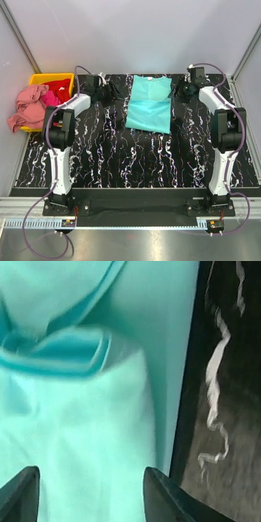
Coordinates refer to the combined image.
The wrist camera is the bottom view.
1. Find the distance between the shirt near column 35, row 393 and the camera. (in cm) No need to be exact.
25
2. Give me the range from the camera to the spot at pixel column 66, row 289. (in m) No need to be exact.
0.23
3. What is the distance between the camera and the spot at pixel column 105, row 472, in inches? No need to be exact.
9
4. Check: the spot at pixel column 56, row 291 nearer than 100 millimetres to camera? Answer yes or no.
No.
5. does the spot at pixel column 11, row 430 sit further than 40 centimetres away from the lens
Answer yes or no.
No.
